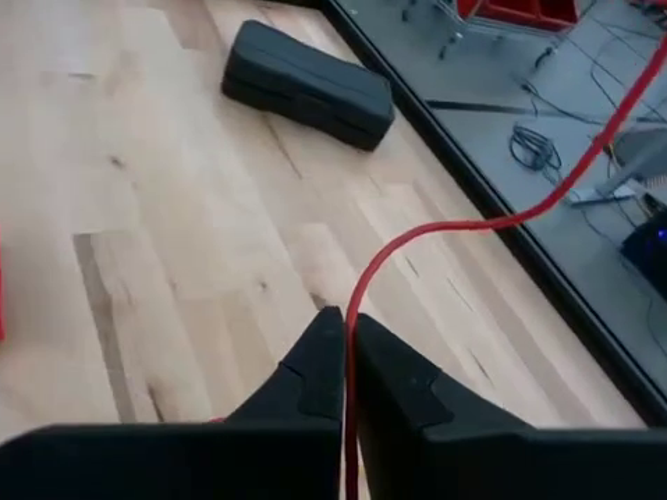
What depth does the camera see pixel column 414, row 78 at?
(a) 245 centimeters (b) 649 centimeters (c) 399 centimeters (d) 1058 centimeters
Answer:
(a)
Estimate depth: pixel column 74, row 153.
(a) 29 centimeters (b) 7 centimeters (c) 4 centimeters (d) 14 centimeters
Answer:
(a)
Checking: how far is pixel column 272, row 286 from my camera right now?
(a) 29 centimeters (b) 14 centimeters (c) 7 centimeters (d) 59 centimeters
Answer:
(a)
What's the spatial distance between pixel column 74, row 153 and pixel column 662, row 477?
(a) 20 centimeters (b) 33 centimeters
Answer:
(b)
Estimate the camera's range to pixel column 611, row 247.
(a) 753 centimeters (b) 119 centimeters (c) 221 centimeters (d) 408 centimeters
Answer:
(c)
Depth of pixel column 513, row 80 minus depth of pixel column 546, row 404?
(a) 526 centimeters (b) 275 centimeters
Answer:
(b)
